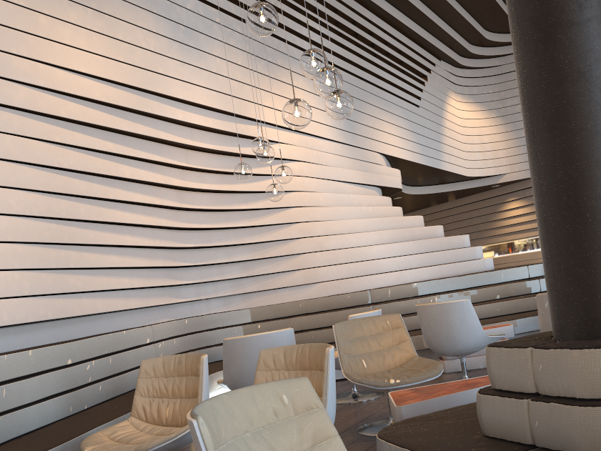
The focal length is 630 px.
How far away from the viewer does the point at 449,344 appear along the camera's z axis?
520 centimetres

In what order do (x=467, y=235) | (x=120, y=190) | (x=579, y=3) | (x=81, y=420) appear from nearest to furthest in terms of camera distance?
(x=579, y=3) → (x=81, y=420) → (x=120, y=190) → (x=467, y=235)

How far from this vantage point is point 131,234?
5.51 meters

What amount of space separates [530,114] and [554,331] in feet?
2.70

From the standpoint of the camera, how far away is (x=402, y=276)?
7697mm

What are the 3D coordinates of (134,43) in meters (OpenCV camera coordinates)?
(-1.37, -1.50, 5.46)

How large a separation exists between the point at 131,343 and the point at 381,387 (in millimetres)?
2573

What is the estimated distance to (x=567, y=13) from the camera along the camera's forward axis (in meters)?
2.29

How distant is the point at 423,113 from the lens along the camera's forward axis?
38.4 feet

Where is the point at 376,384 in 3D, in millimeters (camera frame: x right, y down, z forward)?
(488, 1009, 3925)

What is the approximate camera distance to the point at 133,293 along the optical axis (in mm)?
5640

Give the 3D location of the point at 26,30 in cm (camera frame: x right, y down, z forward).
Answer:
(-188, -133, 455)

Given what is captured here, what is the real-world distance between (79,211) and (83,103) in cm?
82

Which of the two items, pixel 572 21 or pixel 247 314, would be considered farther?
pixel 247 314

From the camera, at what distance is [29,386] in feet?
13.3

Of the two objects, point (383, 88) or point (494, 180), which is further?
point (494, 180)

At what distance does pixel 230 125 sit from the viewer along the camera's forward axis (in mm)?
6520

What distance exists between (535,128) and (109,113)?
3708 mm

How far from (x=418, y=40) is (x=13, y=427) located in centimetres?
1020

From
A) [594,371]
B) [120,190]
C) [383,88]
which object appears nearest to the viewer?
[594,371]

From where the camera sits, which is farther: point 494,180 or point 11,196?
point 494,180

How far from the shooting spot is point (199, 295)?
6.79 metres

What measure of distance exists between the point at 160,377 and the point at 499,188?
41.7ft
